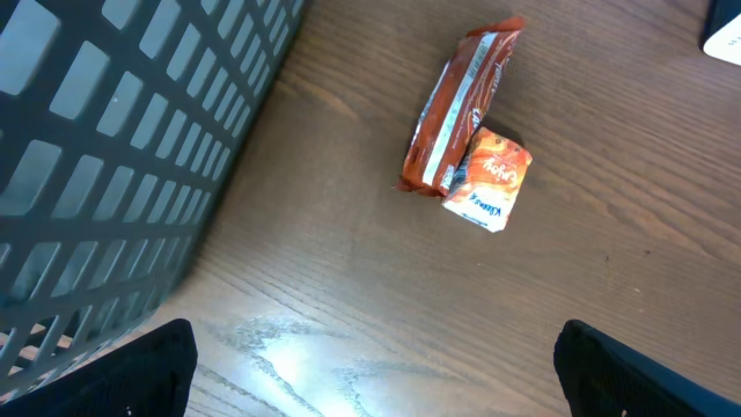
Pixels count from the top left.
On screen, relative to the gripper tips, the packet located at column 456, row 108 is higher.
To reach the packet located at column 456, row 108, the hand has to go right.
